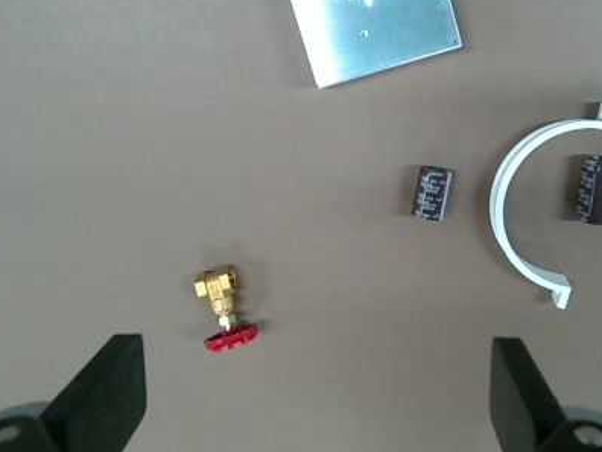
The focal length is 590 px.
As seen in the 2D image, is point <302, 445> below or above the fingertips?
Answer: below
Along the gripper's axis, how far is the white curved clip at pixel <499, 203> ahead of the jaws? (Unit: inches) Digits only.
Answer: 14.9
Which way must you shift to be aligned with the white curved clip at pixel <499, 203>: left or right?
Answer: right
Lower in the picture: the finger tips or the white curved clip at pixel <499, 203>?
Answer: the finger tips
